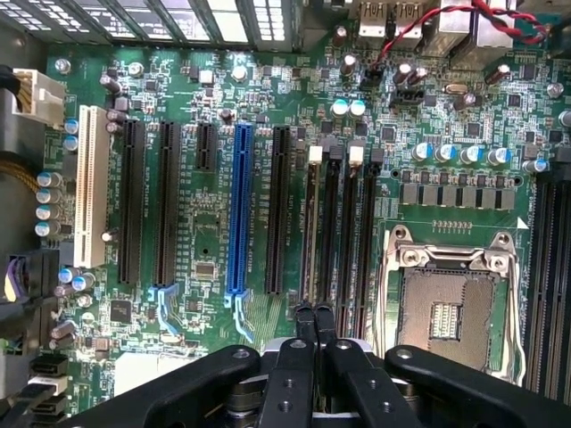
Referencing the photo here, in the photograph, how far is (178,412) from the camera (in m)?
0.083

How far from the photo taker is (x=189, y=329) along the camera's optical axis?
0.198 m

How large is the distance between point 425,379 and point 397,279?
100 mm

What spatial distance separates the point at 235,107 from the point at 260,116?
1.5 cm

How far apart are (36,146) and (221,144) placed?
10.5 cm

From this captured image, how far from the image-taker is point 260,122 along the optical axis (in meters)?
0.192

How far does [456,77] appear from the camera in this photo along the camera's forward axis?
0.188 meters

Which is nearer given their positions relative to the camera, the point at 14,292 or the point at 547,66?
the point at 14,292

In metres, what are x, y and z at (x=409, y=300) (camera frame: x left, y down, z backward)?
(-0.068, 0.045, -0.190)

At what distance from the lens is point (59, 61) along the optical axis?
193 mm

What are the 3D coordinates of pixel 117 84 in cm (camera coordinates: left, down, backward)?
(9.2, -7.4, -19.2)

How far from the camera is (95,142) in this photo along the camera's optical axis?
0.596ft

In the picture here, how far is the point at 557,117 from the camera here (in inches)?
7.36

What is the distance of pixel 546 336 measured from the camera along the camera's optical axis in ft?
0.620

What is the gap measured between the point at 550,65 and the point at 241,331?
21.7cm

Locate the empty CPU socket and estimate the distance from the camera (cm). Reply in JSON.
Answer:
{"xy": [446, 312], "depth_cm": 19.0}

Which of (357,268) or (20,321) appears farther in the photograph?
(357,268)
